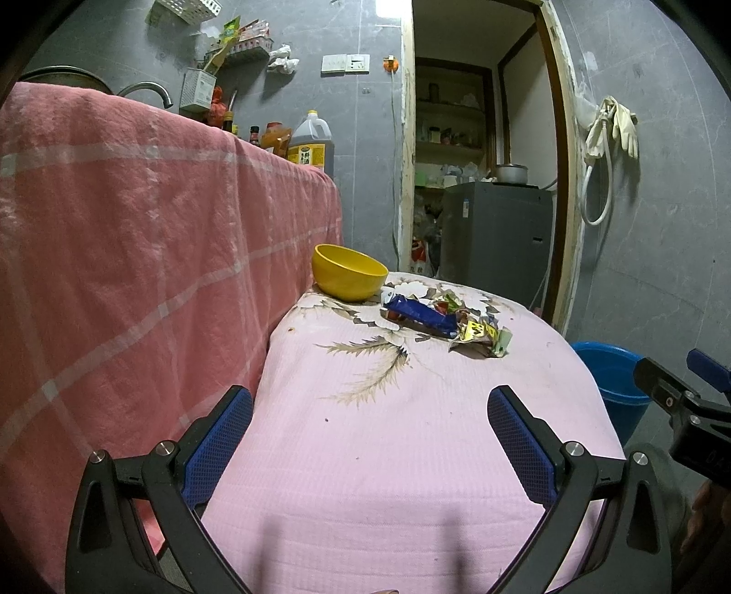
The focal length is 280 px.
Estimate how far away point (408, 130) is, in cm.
81.4
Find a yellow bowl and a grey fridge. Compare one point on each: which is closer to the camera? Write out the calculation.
Yellow bowl: at (348, 275), depth ≈ 43.7 cm
Grey fridge: at (496, 227), depth ≈ 123.8 cm
Depths: 43.7 < 123.8
Closer: yellow bowl
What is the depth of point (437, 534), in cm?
12.2
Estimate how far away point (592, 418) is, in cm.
20.8
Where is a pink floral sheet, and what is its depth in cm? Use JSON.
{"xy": [369, 471], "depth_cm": 17.0}
